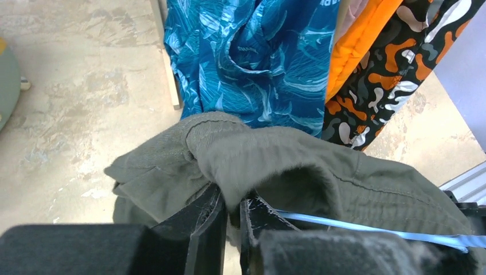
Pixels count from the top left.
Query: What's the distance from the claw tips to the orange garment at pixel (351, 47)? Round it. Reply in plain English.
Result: 23 cm from the fingertips.
